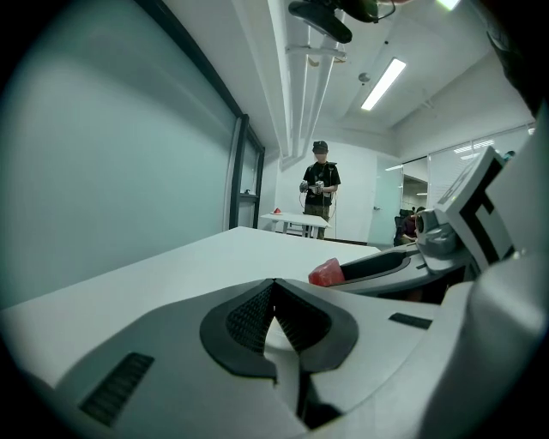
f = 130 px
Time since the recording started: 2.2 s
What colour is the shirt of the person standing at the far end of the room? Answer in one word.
Black

How far away does the spot at pixel (295, 194) sit from the point where this was shot? Round it.
Around 10 feet

Work out how far the spot at (326, 273) is from the spot at pixel (346, 111). Round it.
Around 14 feet

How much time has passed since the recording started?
2.2 seconds have passed since the recording started.

Where along the depth axis is the spot at pixel (217, 151), counting from the camera? Round it.
Around 3 feet

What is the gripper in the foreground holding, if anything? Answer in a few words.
Nothing, it is empty

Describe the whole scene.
A wide-angle view from a gripper looks across a white tabletop in a bright room with white walls and ceiling lights. Another robotic arm part is on the right, and a person in a cap and dark clothes stands by a small white table in the background. A large pale panel with a dark frame runs along the left side.

